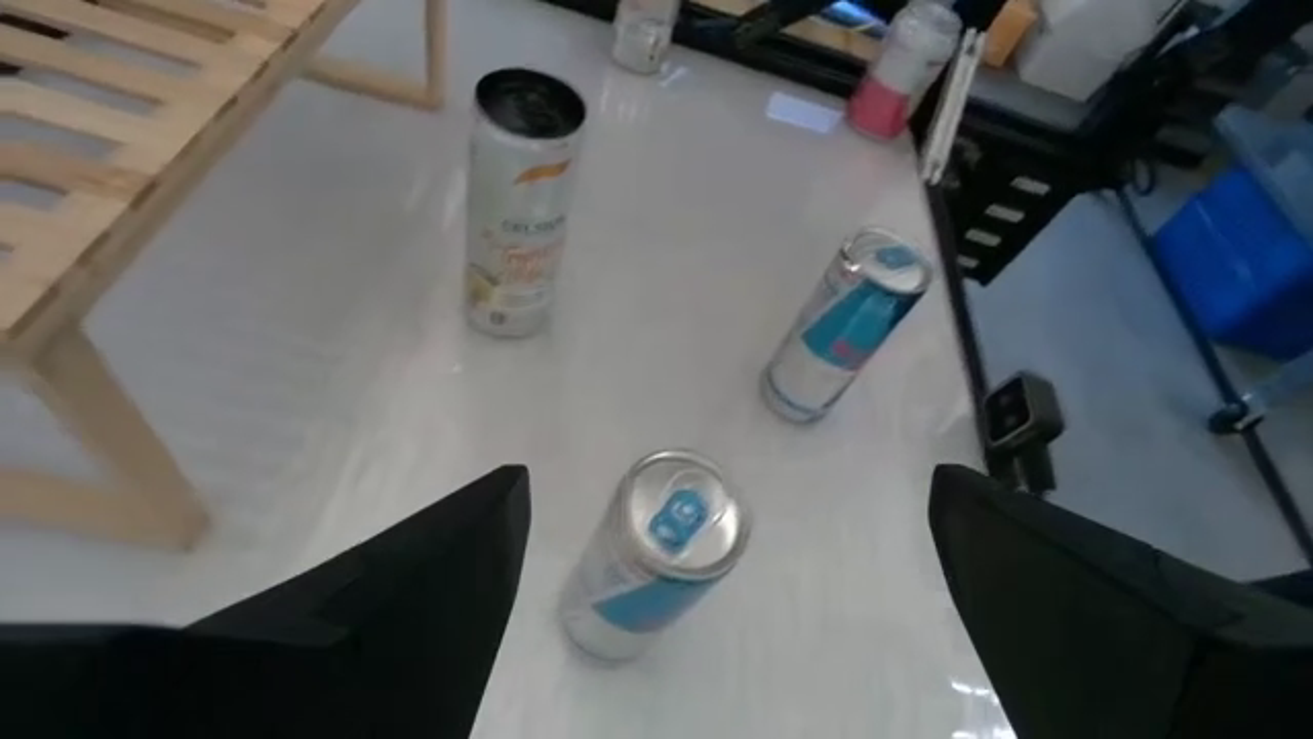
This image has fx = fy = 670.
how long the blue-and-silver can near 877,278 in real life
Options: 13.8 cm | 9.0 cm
13.8 cm
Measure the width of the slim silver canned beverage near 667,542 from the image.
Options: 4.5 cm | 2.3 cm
4.5 cm
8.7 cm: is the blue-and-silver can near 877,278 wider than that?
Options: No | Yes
No
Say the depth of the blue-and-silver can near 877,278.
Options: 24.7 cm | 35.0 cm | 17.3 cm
35.0 cm
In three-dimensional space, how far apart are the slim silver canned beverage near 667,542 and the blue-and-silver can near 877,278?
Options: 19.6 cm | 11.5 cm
19.6 cm
